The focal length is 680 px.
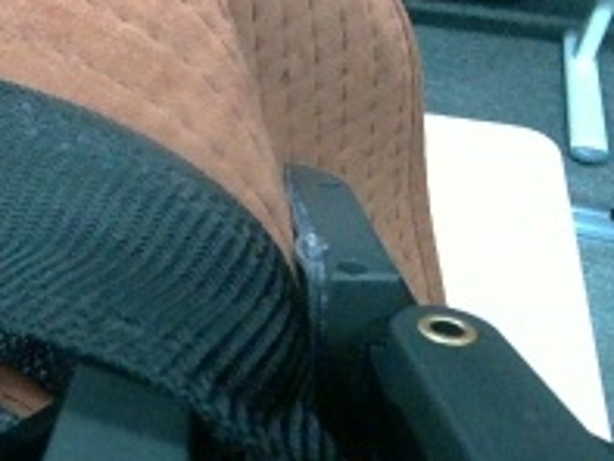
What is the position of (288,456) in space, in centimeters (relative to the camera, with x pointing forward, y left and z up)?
(6.8, 0.2, -2.2)

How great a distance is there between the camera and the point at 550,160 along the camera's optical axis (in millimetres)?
476

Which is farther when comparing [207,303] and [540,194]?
[540,194]

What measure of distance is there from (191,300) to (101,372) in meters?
0.012

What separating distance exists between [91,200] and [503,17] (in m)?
1.956

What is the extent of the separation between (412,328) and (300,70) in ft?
0.254

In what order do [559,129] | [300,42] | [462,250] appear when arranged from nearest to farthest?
[300,42] < [462,250] < [559,129]

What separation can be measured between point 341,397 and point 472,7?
196.5 centimetres

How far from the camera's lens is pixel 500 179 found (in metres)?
0.458

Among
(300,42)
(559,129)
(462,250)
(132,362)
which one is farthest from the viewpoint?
(559,129)

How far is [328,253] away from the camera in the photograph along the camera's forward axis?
86 millimetres

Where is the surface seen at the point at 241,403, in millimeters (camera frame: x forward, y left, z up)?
(67, 7, -17)

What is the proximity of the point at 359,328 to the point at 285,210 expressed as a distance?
22 mm

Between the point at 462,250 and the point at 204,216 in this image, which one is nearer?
the point at 204,216

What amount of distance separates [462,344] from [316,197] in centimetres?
3.4

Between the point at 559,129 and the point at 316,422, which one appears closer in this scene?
the point at 316,422

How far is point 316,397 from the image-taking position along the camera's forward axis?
8.0cm

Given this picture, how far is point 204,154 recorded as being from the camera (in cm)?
8.7

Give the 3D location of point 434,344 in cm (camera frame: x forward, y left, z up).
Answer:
(7.4, -1.3, -1.2)

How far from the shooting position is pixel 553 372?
358 millimetres

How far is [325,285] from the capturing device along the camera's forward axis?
0.267ft

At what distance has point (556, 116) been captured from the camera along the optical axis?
5.163 feet

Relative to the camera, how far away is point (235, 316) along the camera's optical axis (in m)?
0.071
